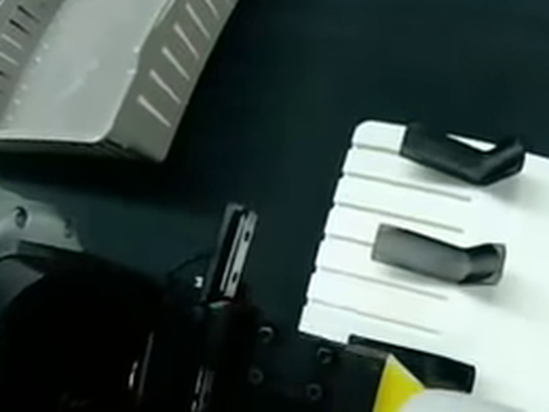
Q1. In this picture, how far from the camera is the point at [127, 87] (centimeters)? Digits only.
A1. 27.8

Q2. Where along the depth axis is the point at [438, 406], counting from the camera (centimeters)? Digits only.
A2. 10.4

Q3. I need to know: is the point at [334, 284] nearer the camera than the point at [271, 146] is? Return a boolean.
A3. true

